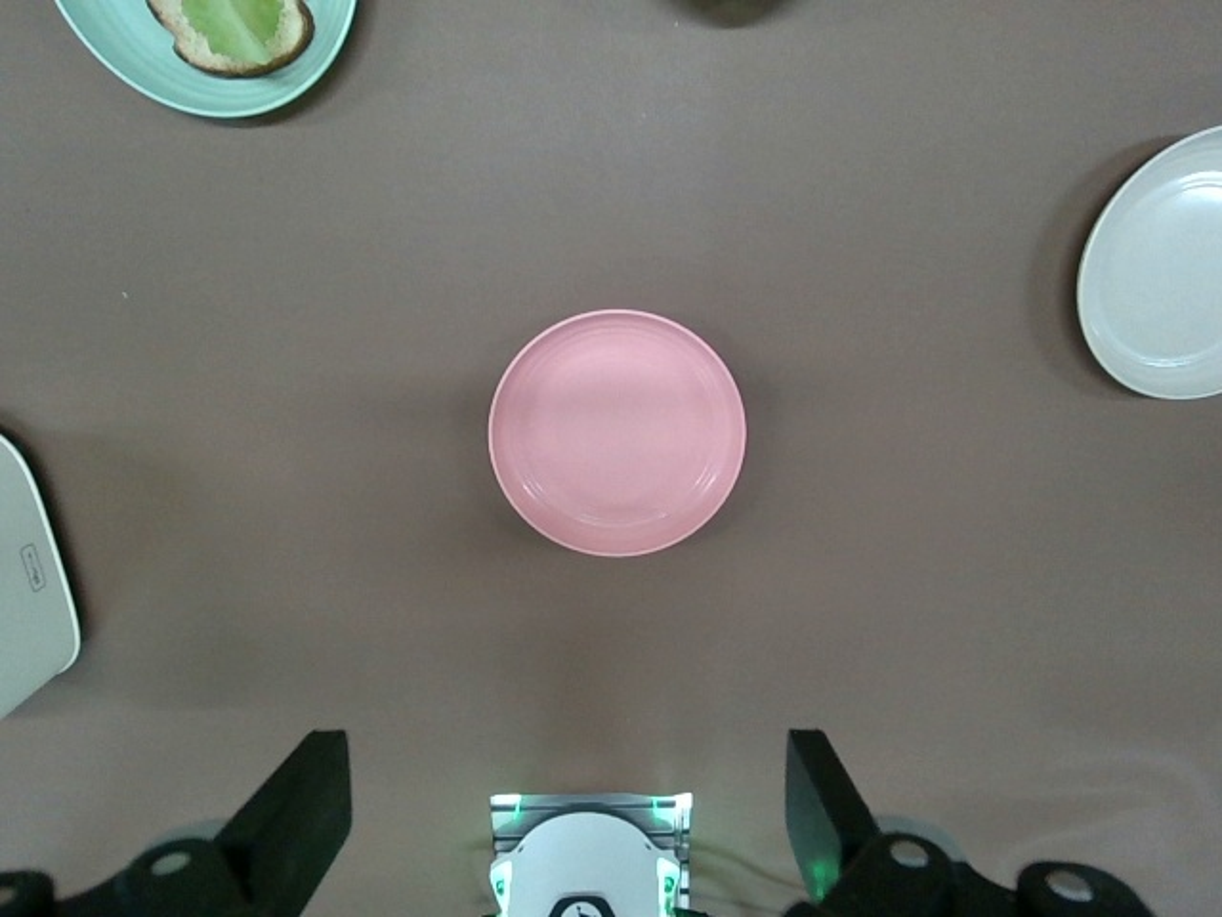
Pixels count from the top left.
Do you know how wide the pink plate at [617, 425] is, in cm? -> 19.7 centimeters
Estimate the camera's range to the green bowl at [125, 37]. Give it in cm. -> 48.4 centimeters
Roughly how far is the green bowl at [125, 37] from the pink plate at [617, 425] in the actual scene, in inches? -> 16.6 inches
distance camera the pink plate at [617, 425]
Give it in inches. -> 23.2 inches
